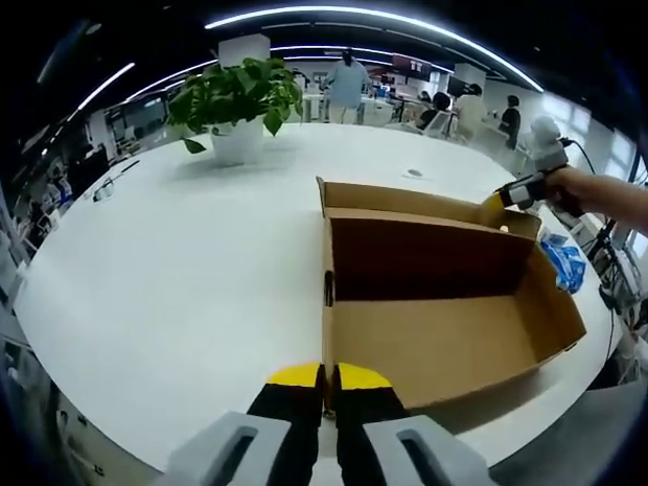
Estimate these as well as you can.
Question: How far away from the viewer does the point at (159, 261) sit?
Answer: I'd estimate 270 millimeters.

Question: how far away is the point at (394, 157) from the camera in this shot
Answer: It's about 611 millimeters away.

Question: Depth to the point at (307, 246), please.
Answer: Roughly 301 millimeters.

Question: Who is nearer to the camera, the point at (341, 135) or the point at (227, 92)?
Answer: Closer: the point at (227, 92)

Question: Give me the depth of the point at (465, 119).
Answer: Approximately 2097 millimeters.

